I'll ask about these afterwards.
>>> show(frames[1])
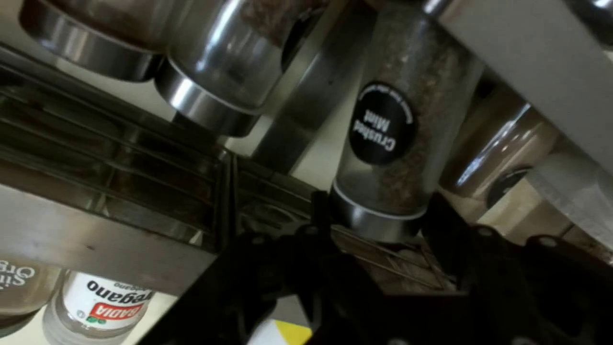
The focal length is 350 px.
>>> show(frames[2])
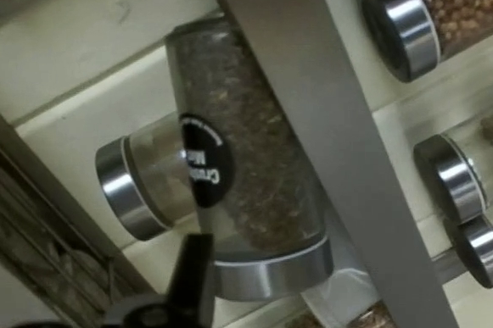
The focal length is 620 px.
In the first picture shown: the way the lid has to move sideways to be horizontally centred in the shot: left.
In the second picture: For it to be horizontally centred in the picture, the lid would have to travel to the left.
